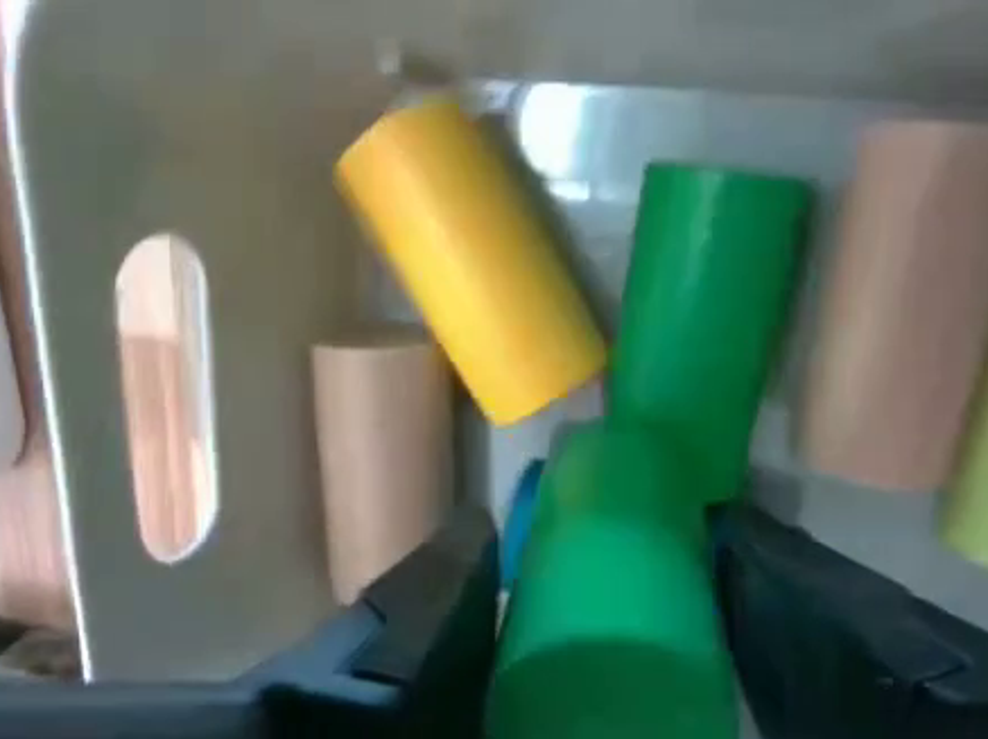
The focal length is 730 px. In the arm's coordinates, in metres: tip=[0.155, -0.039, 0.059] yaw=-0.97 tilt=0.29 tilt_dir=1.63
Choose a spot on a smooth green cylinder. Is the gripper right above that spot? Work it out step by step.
Smooth green cylinder: at (613, 622)
Going straight down, the gripper lands at: (605, 541)
Error right in the image ≈ 0.006 m
Error up in the image ≈ 0.003 m
Image right, in the arm's axes = (cos(yaw), sin(yaw)) = (cos(-0.97), sin(-0.97)) = (0.565, -0.825)
Image up, in the arm's axes = (-sin(yaw), cos(yaw)) = (0.825, 0.565)
Move = error right * image right + error up * image up = 0.006 * (0.565, -0.825) + 0.003 * (0.825, 0.565) = (0.006, -0.003) m
Goal = tip + move = (0.155, -0.039) + (0.006, -0.003) = (0.161, -0.042) m
Length of the move = sqrt(0.006^2 + (-0.003)^2) = 0.007 m
Lined up (within 0.02 m)? 0.007 < 0.02, so yes
